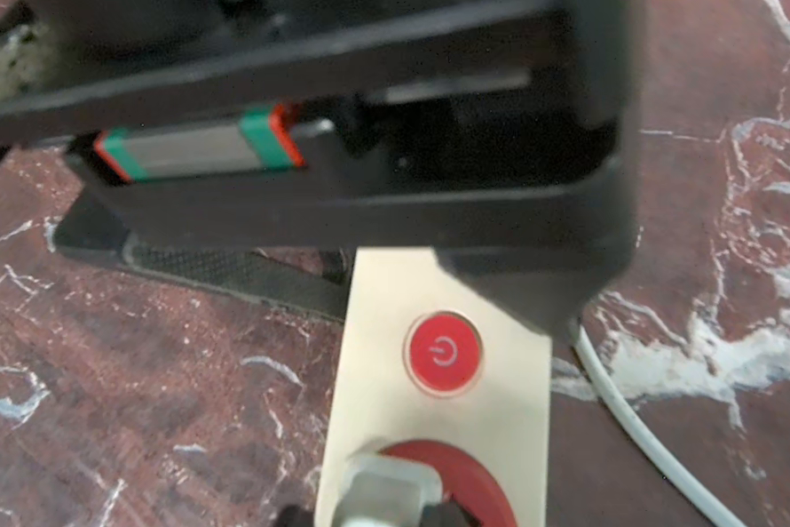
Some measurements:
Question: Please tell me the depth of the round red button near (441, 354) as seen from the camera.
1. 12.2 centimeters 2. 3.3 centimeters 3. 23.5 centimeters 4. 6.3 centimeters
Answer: 1

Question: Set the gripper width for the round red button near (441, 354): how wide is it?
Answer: 1.6 centimeters

